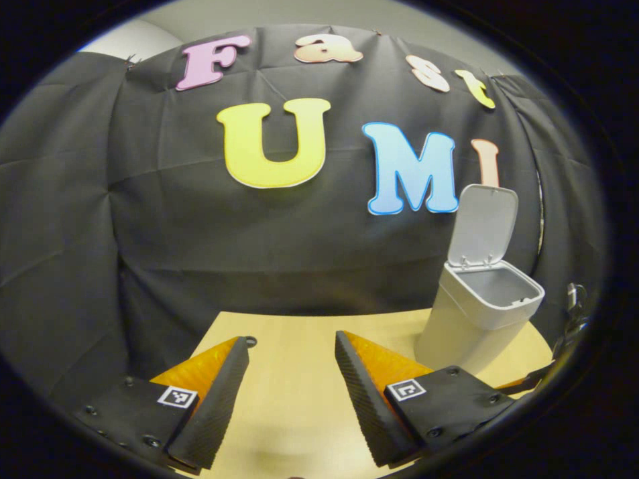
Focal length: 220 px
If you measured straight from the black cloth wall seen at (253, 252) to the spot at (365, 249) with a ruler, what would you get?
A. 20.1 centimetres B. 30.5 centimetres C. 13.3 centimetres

B

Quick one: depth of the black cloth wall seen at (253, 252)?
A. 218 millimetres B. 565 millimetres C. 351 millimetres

B

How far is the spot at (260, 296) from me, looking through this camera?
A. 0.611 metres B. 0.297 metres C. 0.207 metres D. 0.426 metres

A

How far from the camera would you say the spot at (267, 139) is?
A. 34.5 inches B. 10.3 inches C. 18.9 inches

C

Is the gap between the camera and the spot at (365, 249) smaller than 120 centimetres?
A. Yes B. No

A

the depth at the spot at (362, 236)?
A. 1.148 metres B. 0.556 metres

B

